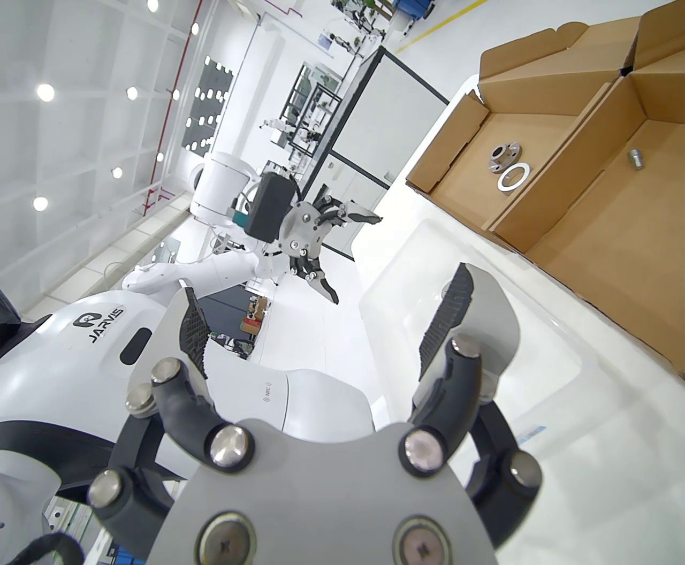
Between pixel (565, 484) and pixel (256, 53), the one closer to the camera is pixel (565, 484).
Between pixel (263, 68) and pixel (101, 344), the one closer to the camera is pixel (101, 344).
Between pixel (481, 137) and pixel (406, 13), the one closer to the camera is pixel (481, 137).
